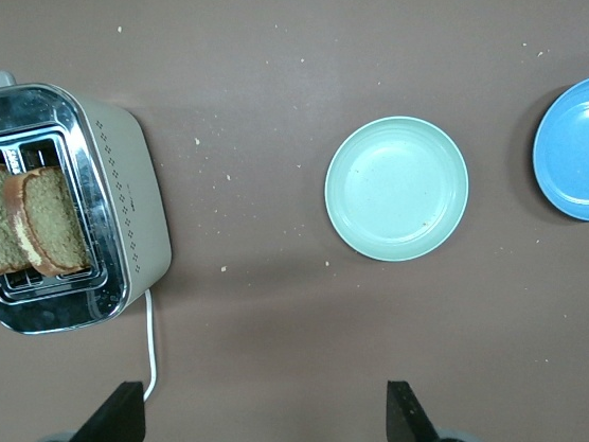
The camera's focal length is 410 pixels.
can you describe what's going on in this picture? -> it's a view from above of a brownish-grey surface scattered with small pale crumbs. a cream and chrome toaster with bread in it sits on the left, and there's a mint green plate near the middle and a blue one at the right edge. two dark gripper fingers poke in from the bottom.
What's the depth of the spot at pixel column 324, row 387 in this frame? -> That's 624 mm.
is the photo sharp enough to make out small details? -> yes, it's fairly clear, and even tiny specks show up.
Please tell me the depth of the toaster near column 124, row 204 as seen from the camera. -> 443 mm or so.
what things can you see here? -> a toaster with bread slices, a white cord, a mint green plate, a blue plate, some crumbs and two dark gripper fingers.
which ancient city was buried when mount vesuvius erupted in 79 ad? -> pompeii was buried, along with nearby herculaneum.
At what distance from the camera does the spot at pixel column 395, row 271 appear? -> Somewhere near 601 mm.
